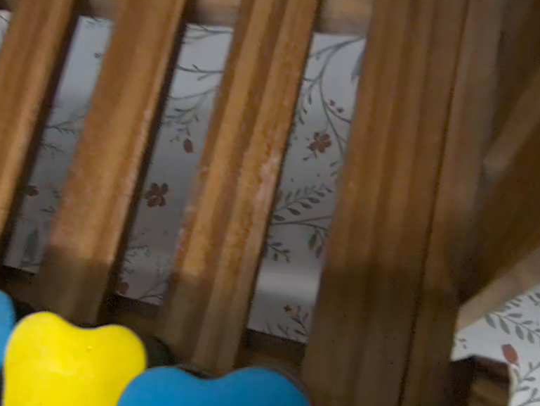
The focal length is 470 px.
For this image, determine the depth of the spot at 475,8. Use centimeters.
Seen from the camera, the spot at 475,8 lies at a depth of 14.5 cm.

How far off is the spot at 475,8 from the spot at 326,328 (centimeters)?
The vector from the spot at 326,328 to the spot at 475,8 has a length of 9.2 cm.

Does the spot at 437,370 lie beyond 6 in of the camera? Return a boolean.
false

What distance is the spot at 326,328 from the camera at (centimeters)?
From the viewpoint of this photo, the spot at 326,328 is 11.8 cm away.

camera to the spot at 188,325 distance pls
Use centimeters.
From the viewpoint of this photo, the spot at 188,325 is 12.2 cm away.

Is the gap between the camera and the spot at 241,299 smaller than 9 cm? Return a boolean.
false

